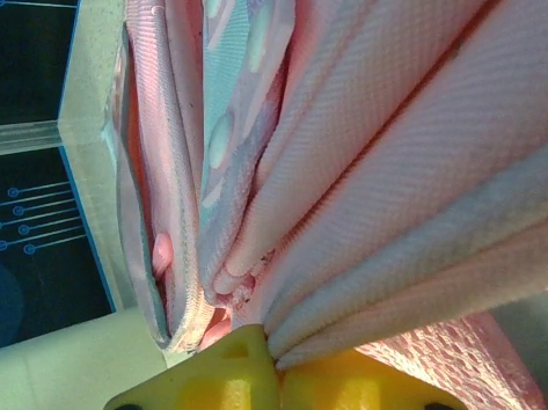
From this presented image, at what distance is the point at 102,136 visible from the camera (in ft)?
1.955

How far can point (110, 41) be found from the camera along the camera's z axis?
51.0cm

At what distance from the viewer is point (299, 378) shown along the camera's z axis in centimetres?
7.2

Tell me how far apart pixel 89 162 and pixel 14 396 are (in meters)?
0.334

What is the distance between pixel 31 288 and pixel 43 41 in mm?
401

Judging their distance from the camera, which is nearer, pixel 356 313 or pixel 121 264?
pixel 356 313

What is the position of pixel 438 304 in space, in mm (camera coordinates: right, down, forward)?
(23, 14, 63)

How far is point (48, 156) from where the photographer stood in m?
0.847

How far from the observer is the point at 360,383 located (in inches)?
2.83

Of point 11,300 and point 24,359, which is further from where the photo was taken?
point 11,300

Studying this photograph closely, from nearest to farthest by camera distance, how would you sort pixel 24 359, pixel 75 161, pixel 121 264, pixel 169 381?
pixel 169 381 < pixel 24 359 < pixel 121 264 < pixel 75 161

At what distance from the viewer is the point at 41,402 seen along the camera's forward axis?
20.06 inches

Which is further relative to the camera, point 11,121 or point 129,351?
point 11,121

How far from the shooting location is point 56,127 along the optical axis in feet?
2.797

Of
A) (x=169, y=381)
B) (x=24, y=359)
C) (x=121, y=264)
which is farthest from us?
(x=121, y=264)

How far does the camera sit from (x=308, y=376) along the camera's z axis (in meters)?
0.072

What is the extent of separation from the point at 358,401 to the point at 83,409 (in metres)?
0.553

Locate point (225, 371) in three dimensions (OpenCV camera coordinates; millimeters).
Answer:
(-8, 27, 74)

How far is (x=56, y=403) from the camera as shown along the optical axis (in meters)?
0.517

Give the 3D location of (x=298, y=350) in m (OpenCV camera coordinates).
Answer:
(0.004, 0.025, 0.080)

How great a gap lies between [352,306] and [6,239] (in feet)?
2.754

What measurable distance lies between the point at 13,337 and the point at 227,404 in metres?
0.791
